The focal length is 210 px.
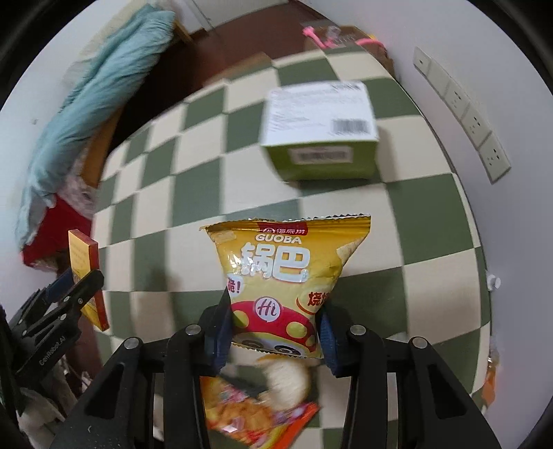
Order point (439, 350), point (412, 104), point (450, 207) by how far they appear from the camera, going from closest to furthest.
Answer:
1. point (439, 350)
2. point (450, 207)
3. point (412, 104)

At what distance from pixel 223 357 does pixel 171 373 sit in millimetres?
26

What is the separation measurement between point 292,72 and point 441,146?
0.220 metres

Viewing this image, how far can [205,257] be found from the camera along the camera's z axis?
213 mm

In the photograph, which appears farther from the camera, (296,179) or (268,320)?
(296,179)

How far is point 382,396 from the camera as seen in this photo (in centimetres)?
4.1

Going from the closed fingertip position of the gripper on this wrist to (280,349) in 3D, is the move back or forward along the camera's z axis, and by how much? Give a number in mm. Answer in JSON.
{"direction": "back", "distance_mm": 37}

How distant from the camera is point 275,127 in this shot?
0.488 ft

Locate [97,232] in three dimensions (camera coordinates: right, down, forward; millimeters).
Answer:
(-340, -4, 303)

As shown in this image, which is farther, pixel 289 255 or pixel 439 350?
pixel 439 350

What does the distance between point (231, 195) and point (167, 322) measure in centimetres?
16.6

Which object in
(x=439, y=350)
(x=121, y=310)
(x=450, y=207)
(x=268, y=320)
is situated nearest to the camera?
(x=268, y=320)

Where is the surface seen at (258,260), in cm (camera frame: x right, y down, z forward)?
(-0.7, 1.1, 9.2)

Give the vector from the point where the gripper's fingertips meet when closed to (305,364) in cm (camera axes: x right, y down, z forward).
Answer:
(2.4, 7.6, 2.8)

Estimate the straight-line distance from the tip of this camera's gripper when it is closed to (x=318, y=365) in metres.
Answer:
0.090

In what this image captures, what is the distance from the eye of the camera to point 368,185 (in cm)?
17.8

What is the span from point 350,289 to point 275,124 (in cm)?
14.6

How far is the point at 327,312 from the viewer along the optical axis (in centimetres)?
8.7

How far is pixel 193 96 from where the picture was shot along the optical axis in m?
0.294

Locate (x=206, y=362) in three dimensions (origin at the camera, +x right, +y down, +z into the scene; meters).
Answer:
(-0.024, 0.045, 0.062)

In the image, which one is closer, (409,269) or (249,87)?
(409,269)

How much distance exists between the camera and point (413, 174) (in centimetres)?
16.6

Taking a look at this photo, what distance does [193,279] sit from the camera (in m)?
0.212

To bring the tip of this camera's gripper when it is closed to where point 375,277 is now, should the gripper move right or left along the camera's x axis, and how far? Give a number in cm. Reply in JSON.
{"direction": "right", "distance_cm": 8.1}

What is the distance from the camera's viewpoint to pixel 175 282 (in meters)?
0.219

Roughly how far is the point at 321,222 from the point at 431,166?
163 mm

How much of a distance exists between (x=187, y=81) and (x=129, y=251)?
142.7 cm
